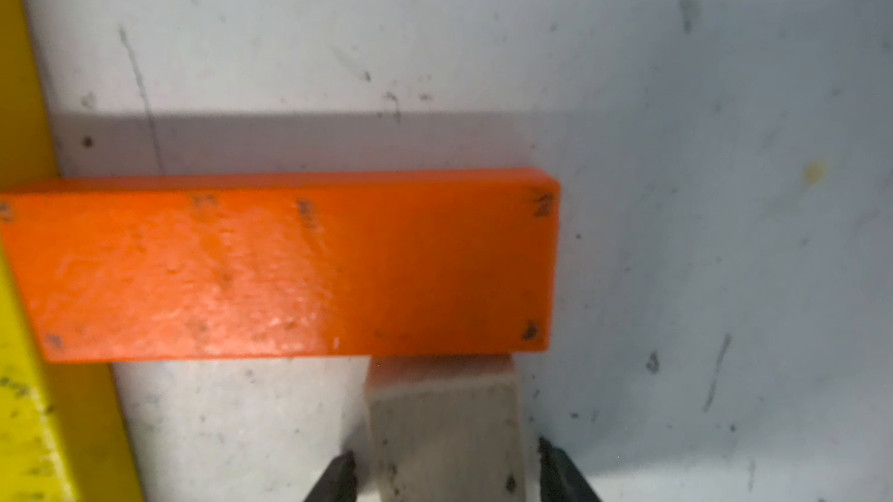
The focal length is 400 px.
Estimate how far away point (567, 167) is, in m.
0.07
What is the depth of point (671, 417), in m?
0.09
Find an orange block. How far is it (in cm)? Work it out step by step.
Location: (372, 262)
Edge pixels: (14, 272), (554, 260)
Size in pixels = √((554 - 14)² + (272 - 260)²) = 540 px
True size ≈ 8.8 cm
Distance from the camera = focal length · true size / size in pixels = 400 · 8.8 / 540 = 6.5 cm
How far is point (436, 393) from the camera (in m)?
0.07
